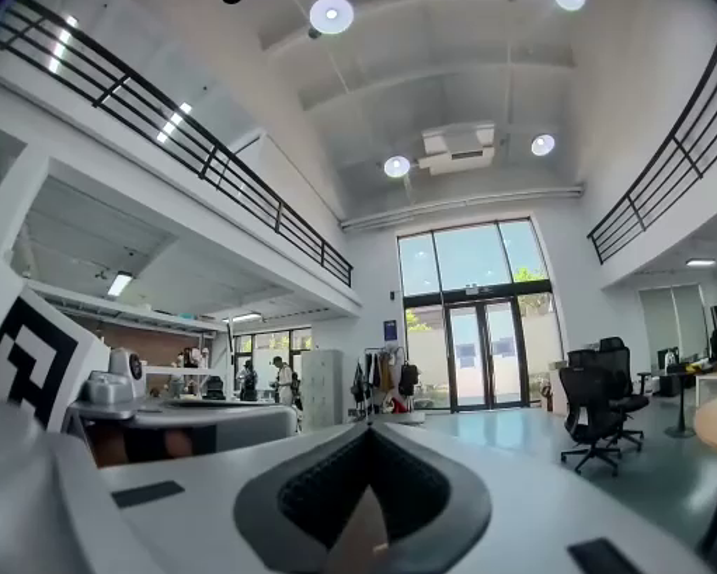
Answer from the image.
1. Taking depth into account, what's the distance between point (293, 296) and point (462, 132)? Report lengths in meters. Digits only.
4.874
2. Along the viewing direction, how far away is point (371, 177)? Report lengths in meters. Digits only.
5.544
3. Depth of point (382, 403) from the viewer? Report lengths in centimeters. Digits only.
394.1
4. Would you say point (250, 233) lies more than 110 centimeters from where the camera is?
yes
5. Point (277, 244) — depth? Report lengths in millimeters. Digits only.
2772
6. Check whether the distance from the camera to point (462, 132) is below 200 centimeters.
no
